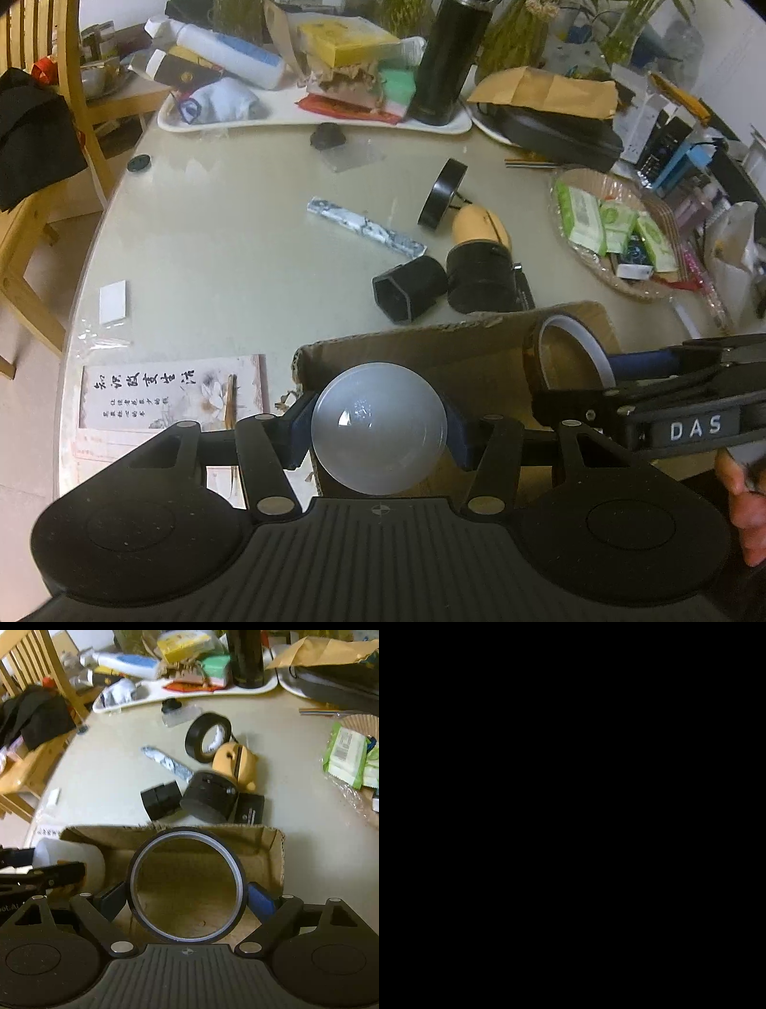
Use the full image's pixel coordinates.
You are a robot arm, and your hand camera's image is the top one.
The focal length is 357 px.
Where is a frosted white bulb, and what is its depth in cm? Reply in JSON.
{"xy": [379, 429], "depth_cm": 12.5}
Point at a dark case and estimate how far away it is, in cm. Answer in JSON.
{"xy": [556, 130], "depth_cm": 38.6}
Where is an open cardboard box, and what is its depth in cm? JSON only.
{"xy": [431, 345], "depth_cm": 22.5}
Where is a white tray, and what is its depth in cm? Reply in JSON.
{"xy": [275, 117], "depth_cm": 38.4}
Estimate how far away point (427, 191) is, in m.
0.372
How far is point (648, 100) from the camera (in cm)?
40.6
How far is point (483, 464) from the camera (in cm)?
7.6
